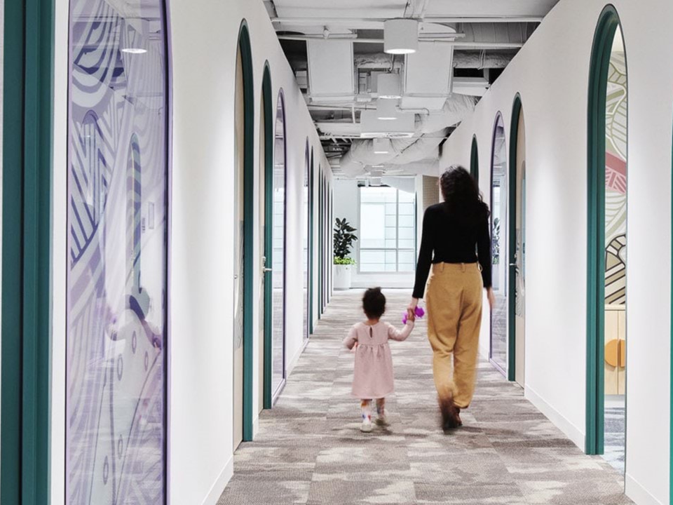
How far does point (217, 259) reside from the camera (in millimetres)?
3795

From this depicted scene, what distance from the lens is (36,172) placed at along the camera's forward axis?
1.57 metres

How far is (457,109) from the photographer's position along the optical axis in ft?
33.3

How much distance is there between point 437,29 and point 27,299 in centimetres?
586

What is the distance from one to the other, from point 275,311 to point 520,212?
2.34m

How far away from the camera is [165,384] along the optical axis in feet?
9.08

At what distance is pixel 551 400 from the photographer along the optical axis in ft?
18.2

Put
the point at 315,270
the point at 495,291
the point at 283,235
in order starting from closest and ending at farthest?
the point at 283,235 < the point at 495,291 < the point at 315,270

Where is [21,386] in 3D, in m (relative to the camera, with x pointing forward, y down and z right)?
(1.57, 0.25, -0.59)

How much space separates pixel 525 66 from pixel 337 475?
3754mm

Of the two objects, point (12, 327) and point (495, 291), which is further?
point (495, 291)

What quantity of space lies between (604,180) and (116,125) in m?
3.17

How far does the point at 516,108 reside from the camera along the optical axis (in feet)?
22.8

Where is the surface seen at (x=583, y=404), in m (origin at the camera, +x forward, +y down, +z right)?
(4.69, 0.86, 1.40)

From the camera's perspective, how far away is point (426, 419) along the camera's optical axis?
5539mm

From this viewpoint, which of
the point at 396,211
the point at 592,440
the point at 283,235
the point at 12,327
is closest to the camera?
the point at 12,327

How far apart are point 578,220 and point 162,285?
293cm

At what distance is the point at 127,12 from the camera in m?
2.28

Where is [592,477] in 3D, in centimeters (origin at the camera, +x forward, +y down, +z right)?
(411, 112, 127)

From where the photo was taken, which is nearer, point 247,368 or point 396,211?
point 247,368

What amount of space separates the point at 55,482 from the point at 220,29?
255cm

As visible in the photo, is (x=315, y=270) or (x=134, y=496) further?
(x=315, y=270)

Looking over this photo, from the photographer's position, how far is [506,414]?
18.6ft
